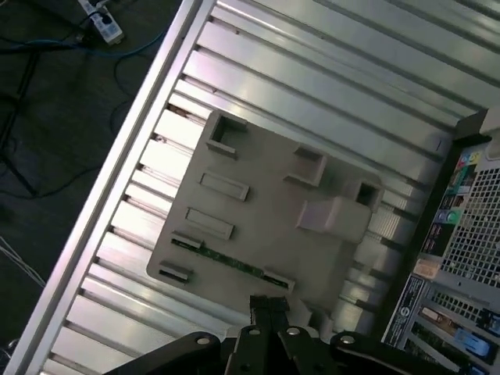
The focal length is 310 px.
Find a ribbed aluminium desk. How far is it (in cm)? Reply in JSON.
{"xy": [312, 94], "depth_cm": 37.3}
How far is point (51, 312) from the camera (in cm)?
35.5
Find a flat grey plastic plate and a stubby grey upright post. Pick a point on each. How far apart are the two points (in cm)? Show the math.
Flat grey plastic plate: at (265, 207), depth ≈ 35.7 cm
Stubby grey upright post: at (336, 217), depth ≈ 22.2 cm
Difference in the image plane ≈ 4.4 cm
Depth difference = 35.7 − 22.2 = 13.5 cm
Distance = √(difference in the image plane² + depth difference²) = √(4.4² + 13.5²) = 14.2 cm
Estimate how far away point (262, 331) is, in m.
0.111
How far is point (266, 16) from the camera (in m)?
0.376
